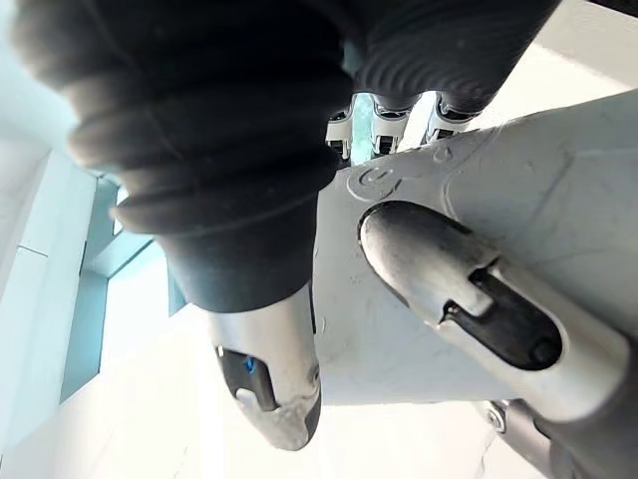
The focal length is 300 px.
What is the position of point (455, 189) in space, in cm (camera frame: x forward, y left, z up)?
(8.5, -4.0, 1.8)

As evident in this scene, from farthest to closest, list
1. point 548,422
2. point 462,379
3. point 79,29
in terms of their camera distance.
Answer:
point 462,379, point 548,422, point 79,29

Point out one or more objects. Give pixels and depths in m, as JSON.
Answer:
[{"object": "cup", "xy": [559, 171], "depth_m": 0.076}]

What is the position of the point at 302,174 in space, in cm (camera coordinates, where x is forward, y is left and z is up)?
(5.5, 0.2, 1.4)

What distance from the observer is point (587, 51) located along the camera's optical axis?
0.181 m

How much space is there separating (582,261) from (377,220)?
0.049m

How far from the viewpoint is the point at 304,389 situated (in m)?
0.071

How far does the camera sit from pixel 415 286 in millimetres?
74

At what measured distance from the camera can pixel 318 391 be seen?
0.248 feet

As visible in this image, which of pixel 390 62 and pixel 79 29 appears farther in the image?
pixel 390 62

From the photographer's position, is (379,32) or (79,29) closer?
(79,29)

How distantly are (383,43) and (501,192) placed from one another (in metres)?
0.048

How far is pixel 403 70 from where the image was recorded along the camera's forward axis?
0.268ft

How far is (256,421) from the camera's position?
0.072m

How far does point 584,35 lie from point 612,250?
205 millimetres

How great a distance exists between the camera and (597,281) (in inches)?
2.75

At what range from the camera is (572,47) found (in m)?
0.185

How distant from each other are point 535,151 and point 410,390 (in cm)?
7.5
